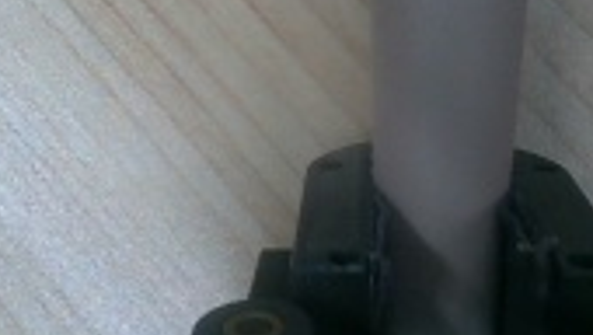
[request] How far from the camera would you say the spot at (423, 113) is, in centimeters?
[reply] Around 7.7 cm
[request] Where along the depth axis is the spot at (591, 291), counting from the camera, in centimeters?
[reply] Around 7.2 cm
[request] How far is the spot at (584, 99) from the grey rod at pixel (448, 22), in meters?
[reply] Around 0.050 m
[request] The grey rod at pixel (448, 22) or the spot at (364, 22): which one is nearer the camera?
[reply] The grey rod at pixel (448, 22)
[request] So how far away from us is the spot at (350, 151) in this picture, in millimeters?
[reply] Around 113 mm
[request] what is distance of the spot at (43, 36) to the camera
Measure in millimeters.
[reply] Around 115 mm
